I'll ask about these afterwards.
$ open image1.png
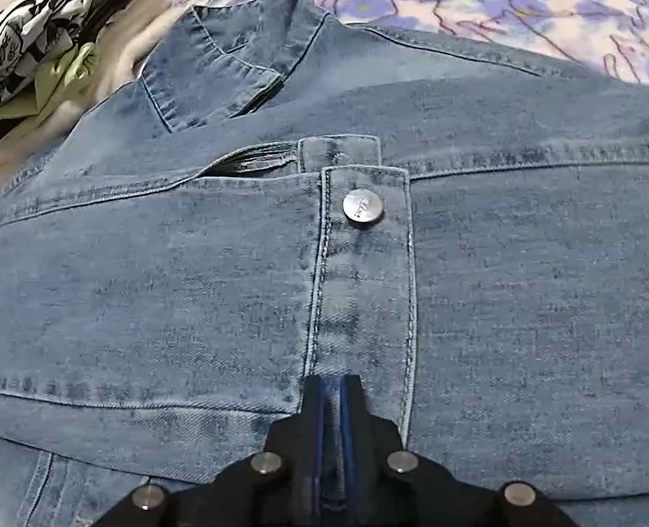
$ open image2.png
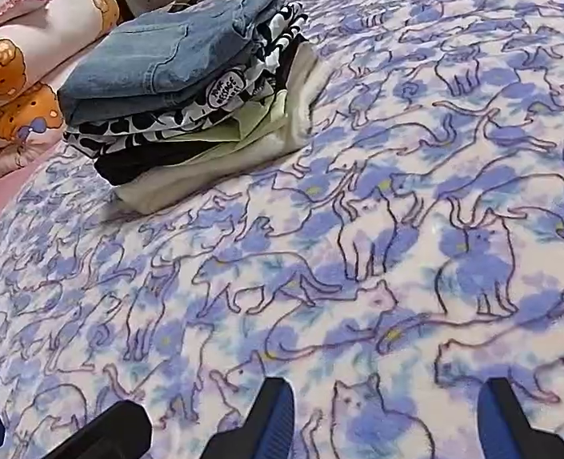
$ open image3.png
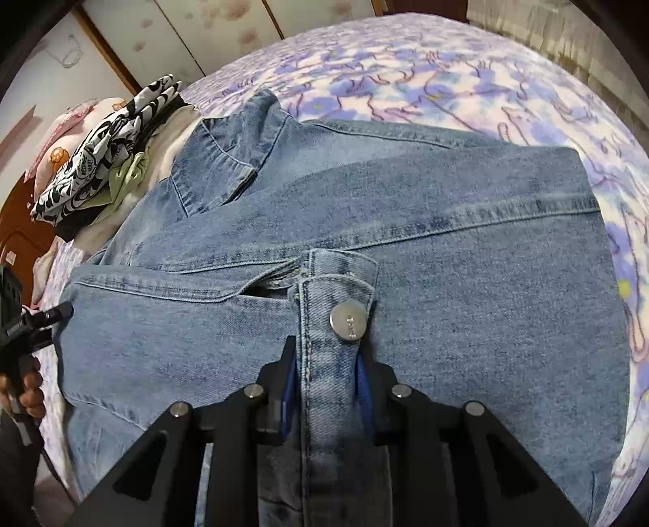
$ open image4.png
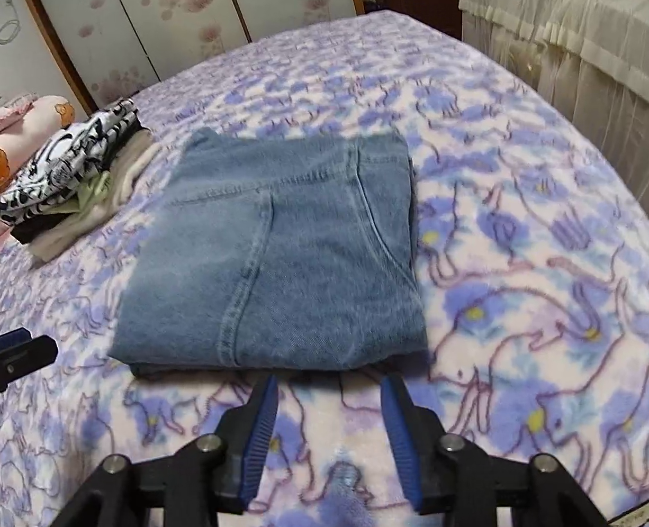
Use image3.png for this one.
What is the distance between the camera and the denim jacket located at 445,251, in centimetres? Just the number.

12.0

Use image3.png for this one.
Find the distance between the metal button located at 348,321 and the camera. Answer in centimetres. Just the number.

10.8

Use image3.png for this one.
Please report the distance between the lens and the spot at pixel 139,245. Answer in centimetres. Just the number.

21.5

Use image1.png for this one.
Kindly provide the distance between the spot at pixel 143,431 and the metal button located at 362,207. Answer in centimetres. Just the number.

13.0

